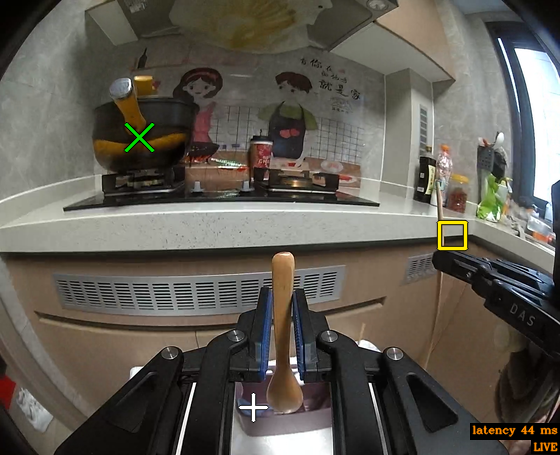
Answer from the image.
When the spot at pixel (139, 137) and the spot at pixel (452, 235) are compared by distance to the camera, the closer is the spot at pixel (139, 137).
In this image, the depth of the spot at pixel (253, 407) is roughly 22 cm.
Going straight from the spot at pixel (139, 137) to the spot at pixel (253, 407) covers 52 cm.
